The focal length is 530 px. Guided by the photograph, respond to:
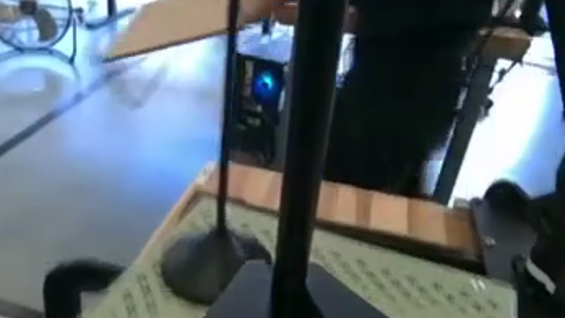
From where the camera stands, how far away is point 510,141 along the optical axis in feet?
9.88

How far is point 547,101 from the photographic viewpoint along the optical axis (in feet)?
12.12

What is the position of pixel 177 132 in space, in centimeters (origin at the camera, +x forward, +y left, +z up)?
(272.1, 54.8, 13.8)

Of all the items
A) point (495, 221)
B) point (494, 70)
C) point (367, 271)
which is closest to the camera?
point (367, 271)

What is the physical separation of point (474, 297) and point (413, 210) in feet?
1.17

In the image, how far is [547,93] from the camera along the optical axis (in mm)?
3839

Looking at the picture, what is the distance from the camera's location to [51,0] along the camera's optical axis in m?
3.54

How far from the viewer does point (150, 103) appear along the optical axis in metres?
3.00

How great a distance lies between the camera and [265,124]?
2.45m

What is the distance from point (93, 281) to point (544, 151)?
295.6cm

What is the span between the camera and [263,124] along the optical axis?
245.4 cm

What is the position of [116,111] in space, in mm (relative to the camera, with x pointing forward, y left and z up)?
(2872, 925, 265)

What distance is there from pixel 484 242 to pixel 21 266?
5.206 feet

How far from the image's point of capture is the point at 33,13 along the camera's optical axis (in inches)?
135.40

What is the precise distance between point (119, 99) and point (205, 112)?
0.52 m

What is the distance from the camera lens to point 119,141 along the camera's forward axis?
2.56 metres

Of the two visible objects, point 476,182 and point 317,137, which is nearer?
point 317,137

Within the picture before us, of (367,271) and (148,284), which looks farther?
(367,271)

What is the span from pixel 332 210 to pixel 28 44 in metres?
3.52

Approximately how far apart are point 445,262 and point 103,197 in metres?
1.79

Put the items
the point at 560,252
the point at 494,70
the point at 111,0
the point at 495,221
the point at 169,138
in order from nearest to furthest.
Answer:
the point at 560,252 → the point at 495,221 → the point at 494,70 → the point at 169,138 → the point at 111,0

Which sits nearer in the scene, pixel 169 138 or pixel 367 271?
pixel 367 271

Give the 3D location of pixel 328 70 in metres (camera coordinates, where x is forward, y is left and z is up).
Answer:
(0.071, -0.006, 0.011)
